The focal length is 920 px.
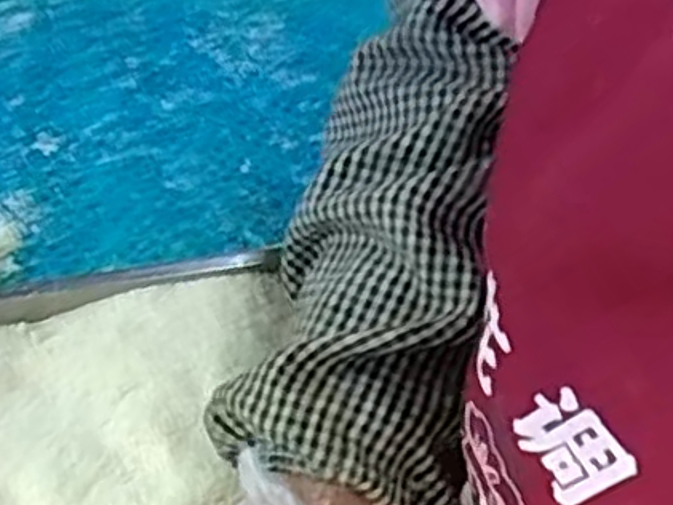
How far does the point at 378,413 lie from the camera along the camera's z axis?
1.019 ft

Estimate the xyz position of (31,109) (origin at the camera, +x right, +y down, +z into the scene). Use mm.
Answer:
(-228, -108, 671)

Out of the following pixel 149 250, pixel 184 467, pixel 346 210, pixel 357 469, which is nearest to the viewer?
pixel 357 469

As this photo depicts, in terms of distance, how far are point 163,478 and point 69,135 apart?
32.0 cm

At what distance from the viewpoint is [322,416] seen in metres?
0.31

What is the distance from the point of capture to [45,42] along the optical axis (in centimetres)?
72.0

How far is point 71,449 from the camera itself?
443mm

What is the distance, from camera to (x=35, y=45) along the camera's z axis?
71.5 cm

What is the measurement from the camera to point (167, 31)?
746 mm

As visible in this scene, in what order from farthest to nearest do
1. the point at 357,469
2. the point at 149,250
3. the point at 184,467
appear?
the point at 149,250 → the point at 184,467 → the point at 357,469

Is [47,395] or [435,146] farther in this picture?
[47,395]

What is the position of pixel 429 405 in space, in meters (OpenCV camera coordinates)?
(0.031, 0.052, 0.320)

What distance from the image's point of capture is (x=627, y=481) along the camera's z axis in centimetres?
22.6

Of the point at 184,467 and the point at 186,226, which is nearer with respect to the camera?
the point at 184,467

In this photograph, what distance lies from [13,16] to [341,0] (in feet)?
0.89

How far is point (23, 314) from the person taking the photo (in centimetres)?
49.6

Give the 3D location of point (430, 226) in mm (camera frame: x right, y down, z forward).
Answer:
(33, -9, 334)

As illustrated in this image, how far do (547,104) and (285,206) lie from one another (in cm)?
39.1

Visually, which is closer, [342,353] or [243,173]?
[342,353]

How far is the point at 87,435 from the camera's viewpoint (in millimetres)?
448

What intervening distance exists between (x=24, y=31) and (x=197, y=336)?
0.37m

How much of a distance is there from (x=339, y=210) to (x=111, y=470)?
0.19 m

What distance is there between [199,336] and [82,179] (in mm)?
206
